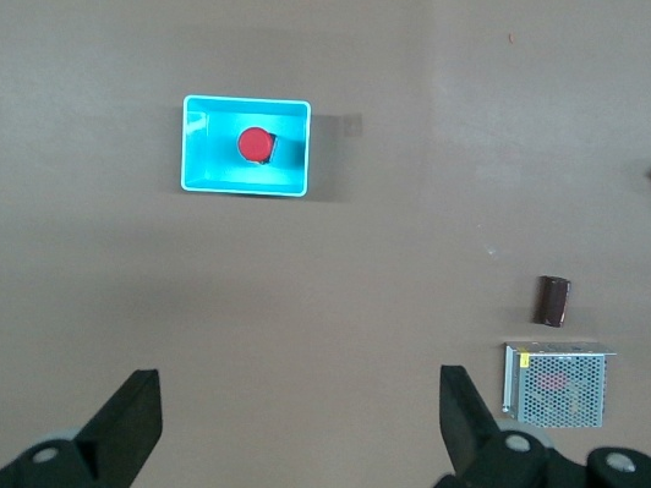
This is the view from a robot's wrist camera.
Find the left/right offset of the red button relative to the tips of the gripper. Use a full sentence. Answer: The left/right displacement of the red button relative to the tool tip is 7.4 centimetres left.
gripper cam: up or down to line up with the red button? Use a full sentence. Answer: Per the wrist feed, pointing the jaws at the red button needs a move up.
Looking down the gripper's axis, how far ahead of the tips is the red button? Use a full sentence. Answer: The forward offset of the red button from the gripper's fingertips along the tool axis is 37.1 centimetres.
